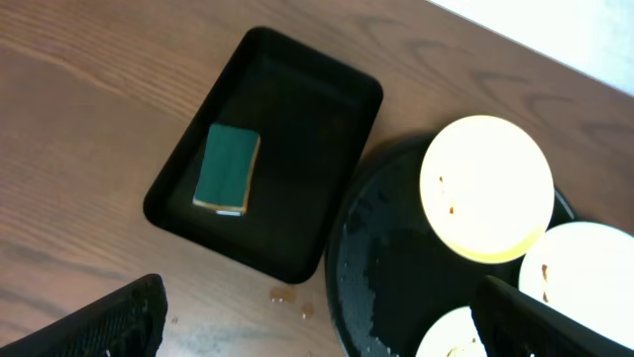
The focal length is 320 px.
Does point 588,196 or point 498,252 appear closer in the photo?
point 498,252

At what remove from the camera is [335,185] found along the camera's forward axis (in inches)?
15.70

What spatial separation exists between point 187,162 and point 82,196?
0.113 m

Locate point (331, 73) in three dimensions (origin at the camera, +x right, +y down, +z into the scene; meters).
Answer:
(0.015, -0.134, 0.412)

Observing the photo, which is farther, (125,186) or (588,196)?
(588,196)

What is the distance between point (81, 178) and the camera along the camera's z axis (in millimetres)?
346

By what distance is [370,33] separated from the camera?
47.9 centimetres

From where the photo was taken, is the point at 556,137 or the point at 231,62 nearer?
the point at 231,62

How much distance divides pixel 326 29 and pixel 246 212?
0.288m

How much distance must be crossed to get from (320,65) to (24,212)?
362 millimetres

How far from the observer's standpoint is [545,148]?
48.2 cm

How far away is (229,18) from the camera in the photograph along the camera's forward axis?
17.20 inches

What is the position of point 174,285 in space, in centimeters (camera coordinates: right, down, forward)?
(-15.2, 11.1, 33.5)

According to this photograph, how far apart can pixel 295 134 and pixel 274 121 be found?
0.101ft

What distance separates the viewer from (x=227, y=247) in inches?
14.00

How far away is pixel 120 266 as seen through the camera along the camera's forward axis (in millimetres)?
330

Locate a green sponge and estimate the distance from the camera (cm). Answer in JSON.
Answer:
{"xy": [226, 169], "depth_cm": 34.6}

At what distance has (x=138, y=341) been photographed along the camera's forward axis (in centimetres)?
8.1
